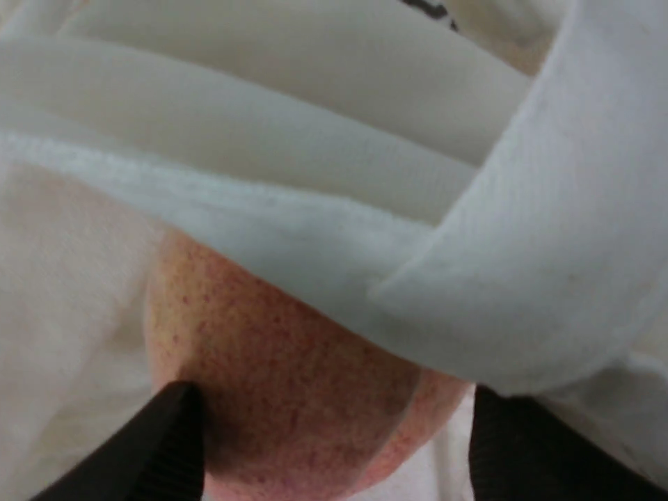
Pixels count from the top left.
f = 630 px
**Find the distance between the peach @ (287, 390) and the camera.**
~97 mm.

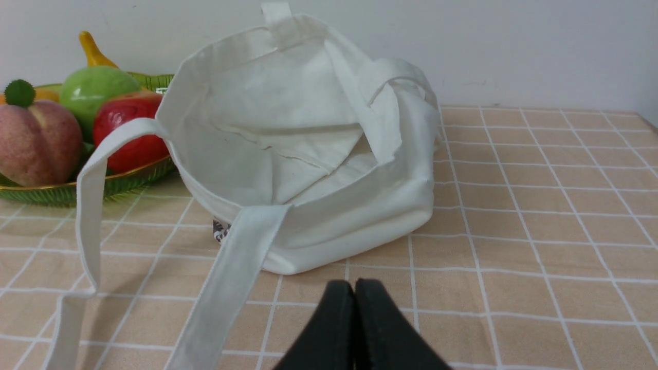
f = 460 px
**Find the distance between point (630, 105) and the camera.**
~559 mm.

